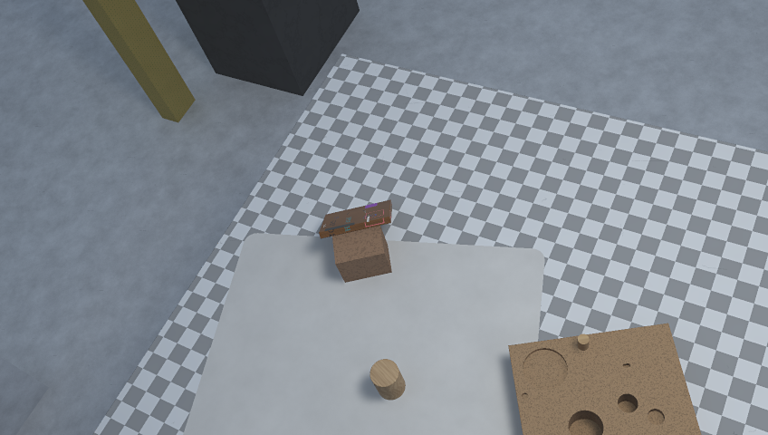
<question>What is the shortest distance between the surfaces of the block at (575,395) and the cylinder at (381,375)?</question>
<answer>0.129 m</answer>
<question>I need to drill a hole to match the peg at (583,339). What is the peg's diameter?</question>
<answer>0.013 m</answer>
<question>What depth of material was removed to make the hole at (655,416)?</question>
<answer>0.007 m</answer>
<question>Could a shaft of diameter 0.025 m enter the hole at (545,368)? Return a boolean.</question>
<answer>true</answer>
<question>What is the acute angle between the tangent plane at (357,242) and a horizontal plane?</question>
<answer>0 degrees</answer>
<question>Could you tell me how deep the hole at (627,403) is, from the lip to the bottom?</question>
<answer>0.024 m</answer>
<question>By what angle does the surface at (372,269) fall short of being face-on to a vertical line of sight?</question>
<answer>90 degrees</answer>
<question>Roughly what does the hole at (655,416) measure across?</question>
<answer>0.017 m</answer>
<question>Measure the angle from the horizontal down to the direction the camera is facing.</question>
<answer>55 degrees</answer>
